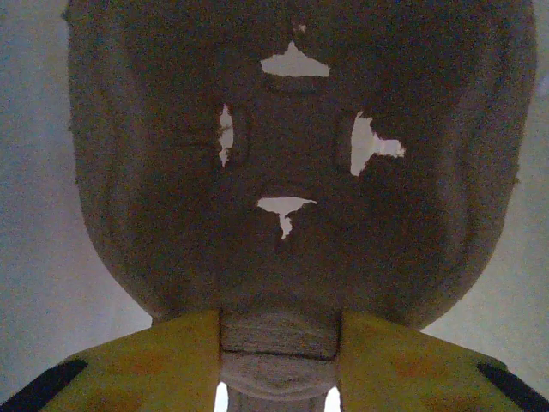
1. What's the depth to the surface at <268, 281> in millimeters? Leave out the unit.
93
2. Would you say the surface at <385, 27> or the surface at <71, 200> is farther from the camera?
surface at <71, 200>
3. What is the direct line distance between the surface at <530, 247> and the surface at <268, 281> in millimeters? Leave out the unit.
204
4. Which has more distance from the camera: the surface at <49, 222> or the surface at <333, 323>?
surface at <49, 222>
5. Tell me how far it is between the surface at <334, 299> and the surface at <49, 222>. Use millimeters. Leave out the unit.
197
